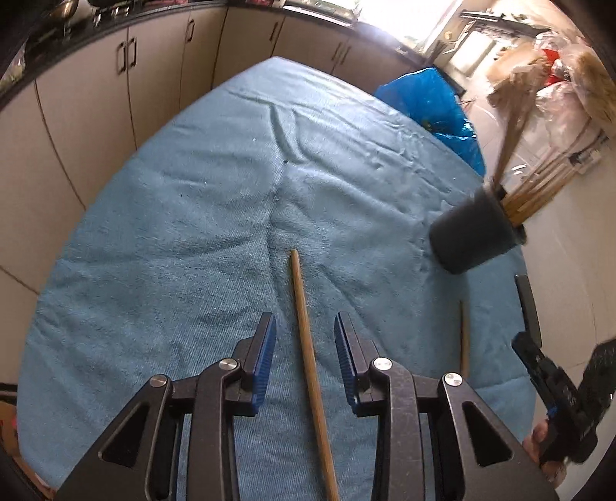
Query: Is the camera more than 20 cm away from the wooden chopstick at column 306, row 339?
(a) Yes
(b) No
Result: b
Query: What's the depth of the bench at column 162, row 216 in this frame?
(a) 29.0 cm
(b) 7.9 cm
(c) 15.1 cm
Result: c
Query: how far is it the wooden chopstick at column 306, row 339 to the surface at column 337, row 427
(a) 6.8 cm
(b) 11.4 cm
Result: a
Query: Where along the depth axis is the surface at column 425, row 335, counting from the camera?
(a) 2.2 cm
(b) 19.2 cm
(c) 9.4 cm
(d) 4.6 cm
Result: b
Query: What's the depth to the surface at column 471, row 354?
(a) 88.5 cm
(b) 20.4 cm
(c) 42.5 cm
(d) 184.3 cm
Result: b
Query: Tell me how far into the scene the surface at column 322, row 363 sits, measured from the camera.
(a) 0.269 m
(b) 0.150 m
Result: b
